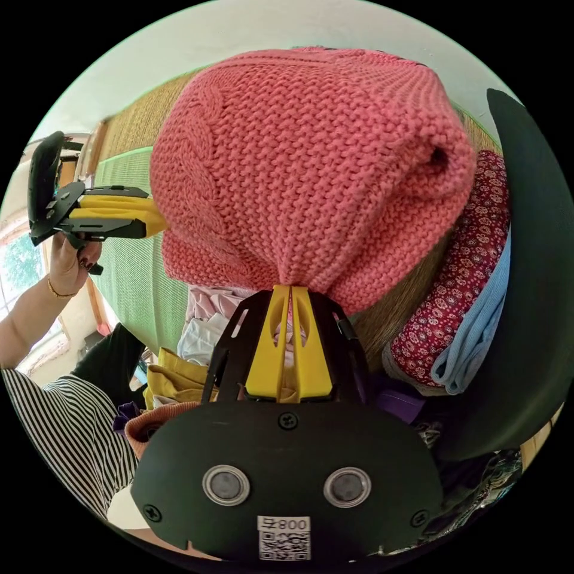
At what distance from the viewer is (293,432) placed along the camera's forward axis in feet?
0.14

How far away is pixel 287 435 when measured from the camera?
0.04m
